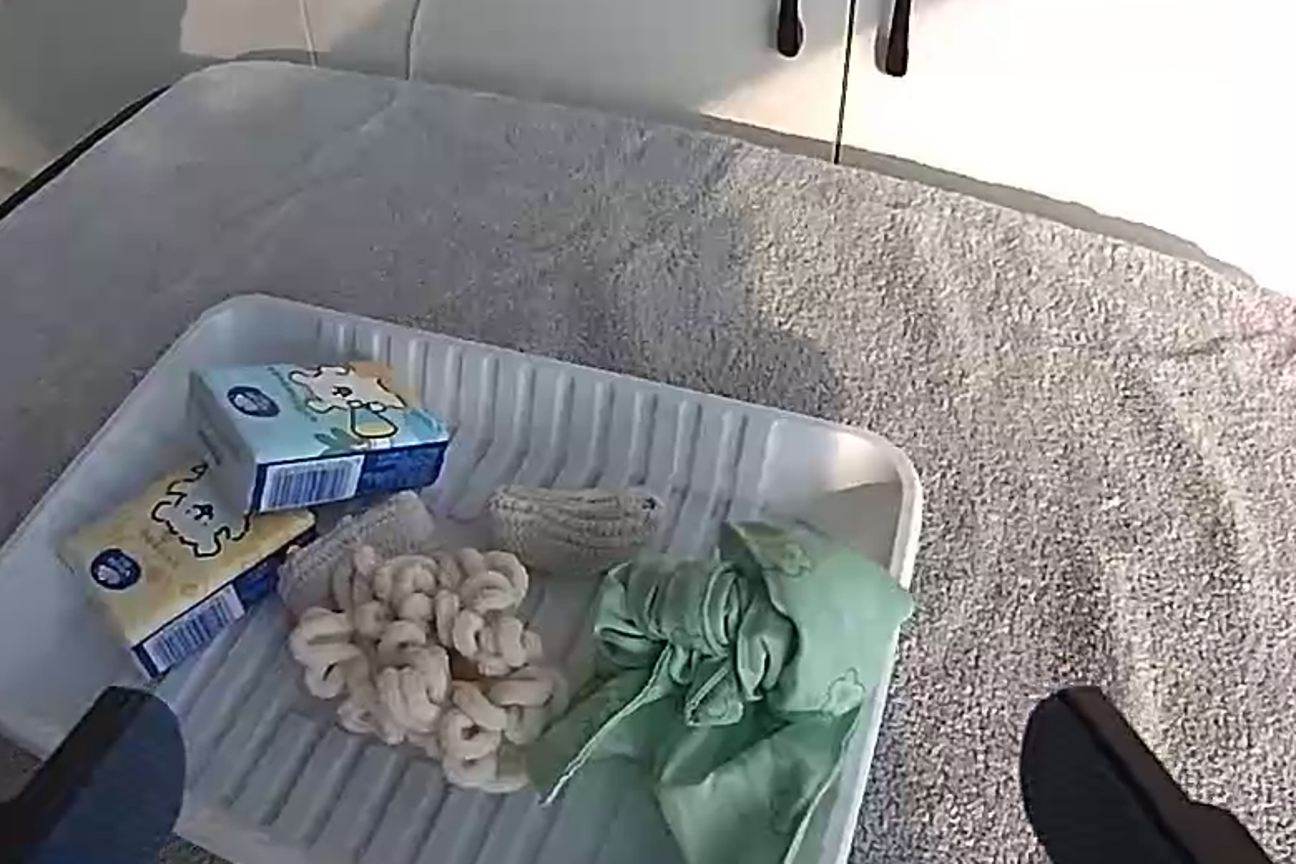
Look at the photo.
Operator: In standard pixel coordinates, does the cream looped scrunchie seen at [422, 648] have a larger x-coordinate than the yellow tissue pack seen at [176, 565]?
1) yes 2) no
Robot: 1)
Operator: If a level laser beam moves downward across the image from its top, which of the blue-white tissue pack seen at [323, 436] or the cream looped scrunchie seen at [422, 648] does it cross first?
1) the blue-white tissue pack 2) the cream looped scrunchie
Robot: 1)
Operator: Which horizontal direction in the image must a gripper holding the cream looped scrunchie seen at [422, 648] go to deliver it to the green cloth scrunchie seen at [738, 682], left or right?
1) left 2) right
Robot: 2)
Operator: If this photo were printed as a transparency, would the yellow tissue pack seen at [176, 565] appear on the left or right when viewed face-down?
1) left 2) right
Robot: 2)
